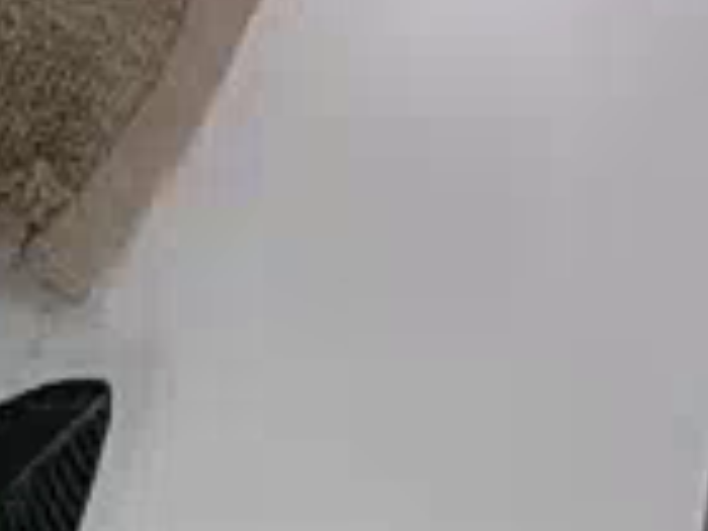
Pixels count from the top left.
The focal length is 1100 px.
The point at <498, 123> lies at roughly 10.9 in from the camera.
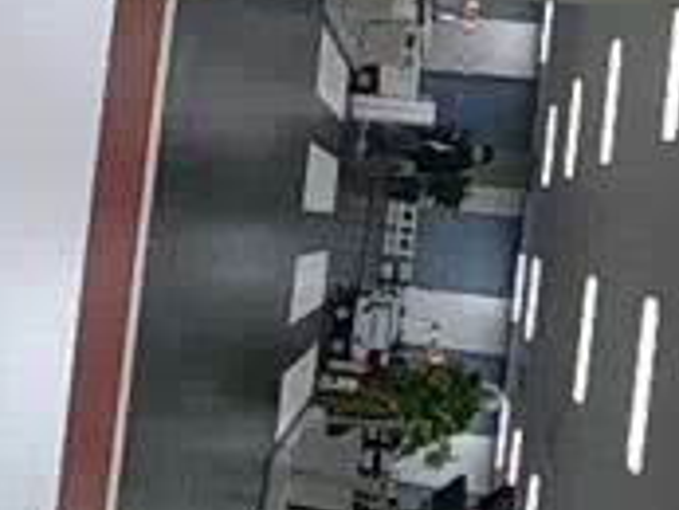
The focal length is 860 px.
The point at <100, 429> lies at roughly 117.3 in from the camera.
